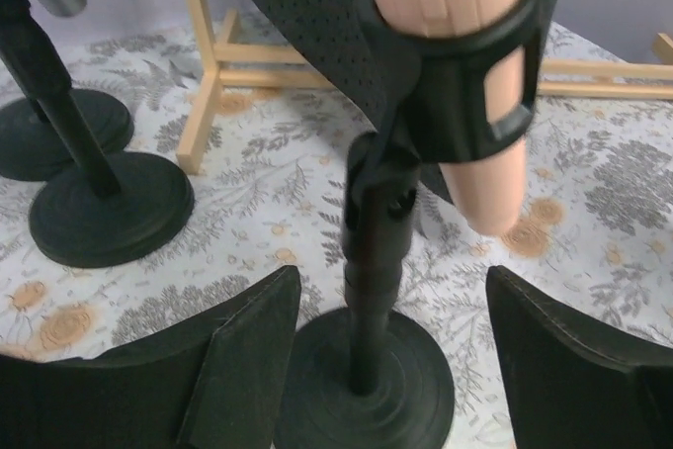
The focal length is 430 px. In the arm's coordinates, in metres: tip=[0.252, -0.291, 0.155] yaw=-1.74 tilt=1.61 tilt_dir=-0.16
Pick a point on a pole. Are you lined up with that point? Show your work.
Pole: at (376, 271)
Spot straight below the gripper: (395, 269)
Offset right in the image ~ -0.006 m
Offset up in the image ~ -0.004 m
Image right, in the arm's axes = (cos(yaw), sin(yaw)) = (cos(-1.74), sin(-1.74)) = (-0.168, -0.986)
Image up, in the arm's axes = (-sin(yaw), cos(yaw)) = (0.986, -0.168)
Move = offset right * image right + offset up * image up = -0.006 * (-0.168, -0.986) + (-0.004) * (0.986, -0.168) = (-0.003, 0.007) m
Target = tip + move = (0.252, -0.291) + (-0.003, 0.007) = (0.249, -0.284) m
Length of the move = sqrt((-0.003)**2 + 0.007**2) = 0.008 m
Lined up (within 0.02 m)? 0.008 < 0.02, so yes
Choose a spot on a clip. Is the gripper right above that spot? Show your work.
Clip: at (464, 83)
Spot straight below the gripper: (395, 269)
Offset right in the image ~ 0.008 m
Offset up in the image ~ 0.000 m
Image right, in the arm's axes = (cos(yaw), sin(yaw)) = (cos(-1.74), sin(-1.74)) = (-0.168, -0.986)
Image up, in the arm's axes = (-sin(yaw), cos(yaw)) = (0.986, -0.168)
Move = offset right * image right + offset up * image up = 0.008 * (-0.168, -0.986) + 0.000 * (0.986, -0.168) = (-0.001, -0.008) m
Target = tip + move = (0.252, -0.291) + (-0.001, -0.008) = (0.251, -0.299) m
Length of the move = sqrt((-0.001)**2 + (-0.008)**2) = 0.008 m
Lined up (within 0.02 m)? 0.008 < 0.02, so yes
